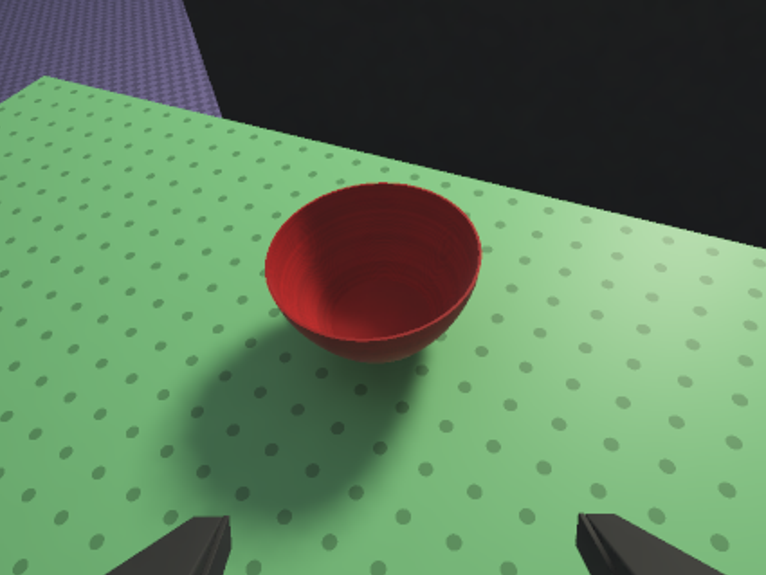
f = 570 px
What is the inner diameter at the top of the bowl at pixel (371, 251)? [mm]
152
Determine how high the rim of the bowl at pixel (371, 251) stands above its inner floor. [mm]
78
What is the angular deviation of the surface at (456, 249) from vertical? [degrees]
21
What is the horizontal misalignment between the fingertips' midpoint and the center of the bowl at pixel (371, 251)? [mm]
243
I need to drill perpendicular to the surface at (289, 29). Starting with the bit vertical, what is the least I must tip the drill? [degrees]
90
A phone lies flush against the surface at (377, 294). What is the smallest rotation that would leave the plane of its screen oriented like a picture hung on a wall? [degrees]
90
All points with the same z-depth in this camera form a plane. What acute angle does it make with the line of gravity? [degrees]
49
